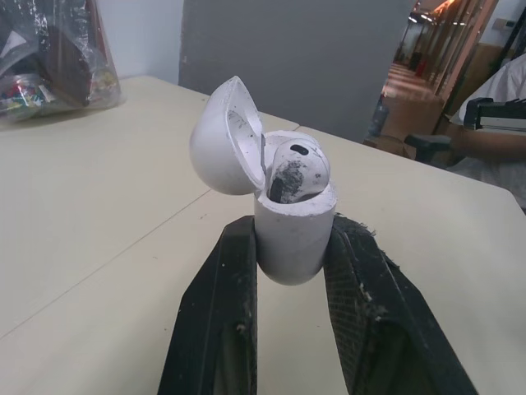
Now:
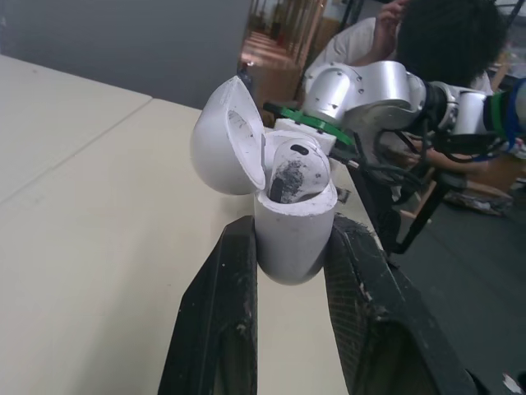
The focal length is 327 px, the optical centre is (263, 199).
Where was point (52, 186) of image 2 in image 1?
[214, 198]
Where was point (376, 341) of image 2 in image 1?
on the gripper
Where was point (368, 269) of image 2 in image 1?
on the gripper
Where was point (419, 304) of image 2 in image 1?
on the gripper
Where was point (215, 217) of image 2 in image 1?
hidden
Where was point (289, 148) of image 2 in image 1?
on the gripper
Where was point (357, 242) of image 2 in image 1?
on the gripper
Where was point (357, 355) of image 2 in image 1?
on the gripper
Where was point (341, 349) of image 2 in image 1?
on the gripper
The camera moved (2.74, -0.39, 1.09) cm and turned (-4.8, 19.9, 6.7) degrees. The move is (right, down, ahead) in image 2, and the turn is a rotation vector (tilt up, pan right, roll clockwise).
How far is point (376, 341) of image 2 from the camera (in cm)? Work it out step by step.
Same point in image 1: it moves with the camera, so can't triangulate
Depth ≈ 6.0 cm
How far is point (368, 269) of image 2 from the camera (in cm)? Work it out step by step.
Same point in image 1: it moves with the camera, so can't triangulate
Depth ≈ 6.7 cm
